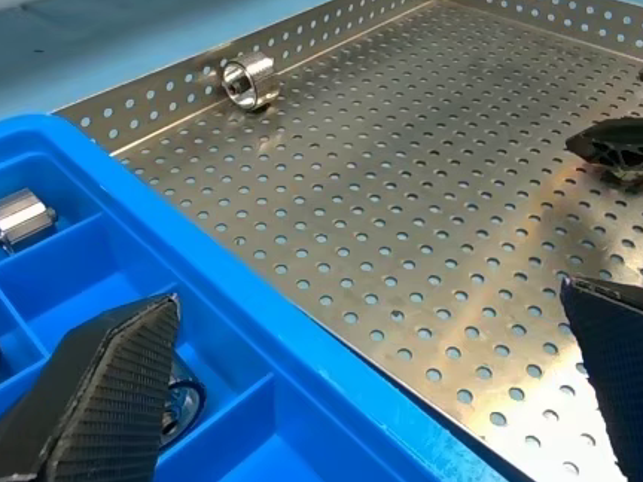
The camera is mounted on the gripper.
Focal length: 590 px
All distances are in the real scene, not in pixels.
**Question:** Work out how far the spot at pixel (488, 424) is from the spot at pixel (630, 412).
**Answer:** about 15.0 cm

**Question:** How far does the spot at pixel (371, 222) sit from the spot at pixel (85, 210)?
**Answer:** about 14.2 cm

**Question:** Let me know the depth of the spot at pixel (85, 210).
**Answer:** about 26.5 cm

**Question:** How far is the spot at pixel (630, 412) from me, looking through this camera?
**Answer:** about 8.5 cm

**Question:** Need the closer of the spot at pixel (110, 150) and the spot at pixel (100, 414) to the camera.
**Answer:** the spot at pixel (100, 414)

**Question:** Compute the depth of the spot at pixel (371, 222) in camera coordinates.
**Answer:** about 31.3 cm

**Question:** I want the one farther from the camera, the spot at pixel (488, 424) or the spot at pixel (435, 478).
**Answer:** the spot at pixel (488, 424)

